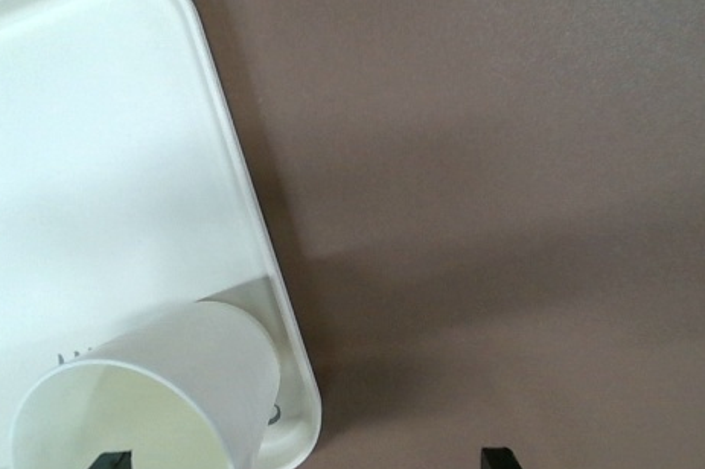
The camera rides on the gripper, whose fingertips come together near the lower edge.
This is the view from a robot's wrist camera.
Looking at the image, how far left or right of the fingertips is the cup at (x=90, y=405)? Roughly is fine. Left by 0.08 meters.
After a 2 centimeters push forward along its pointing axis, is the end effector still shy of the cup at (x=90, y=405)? Yes.
